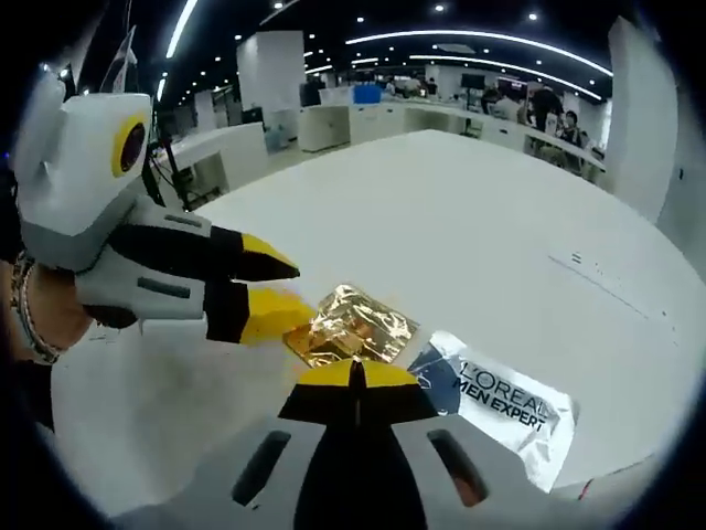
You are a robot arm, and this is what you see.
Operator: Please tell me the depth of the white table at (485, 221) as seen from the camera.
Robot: Roughly 25.3 centimetres from the viewpoint.
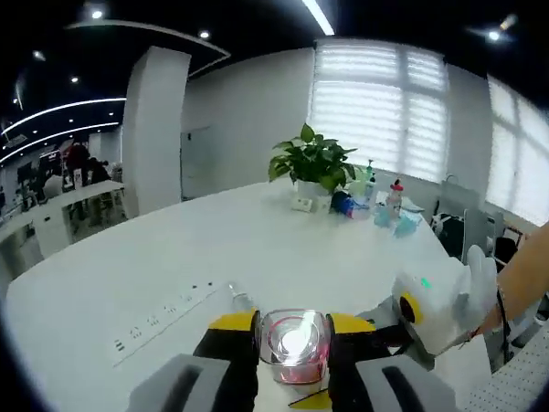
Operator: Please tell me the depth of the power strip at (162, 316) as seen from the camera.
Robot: Roughly 25.3 centimetres from the viewpoint.
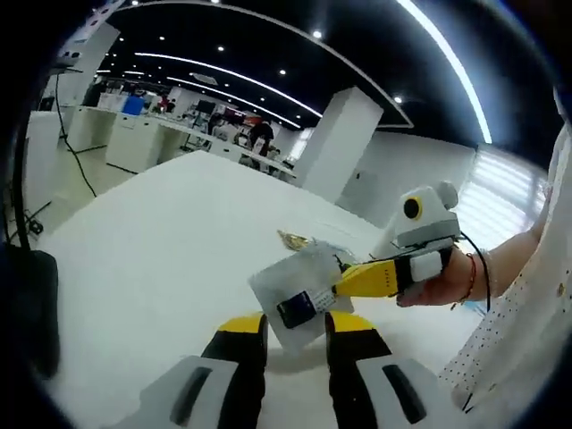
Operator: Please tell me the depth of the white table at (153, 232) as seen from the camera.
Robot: Roughly 16.7 centimetres from the viewpoint.
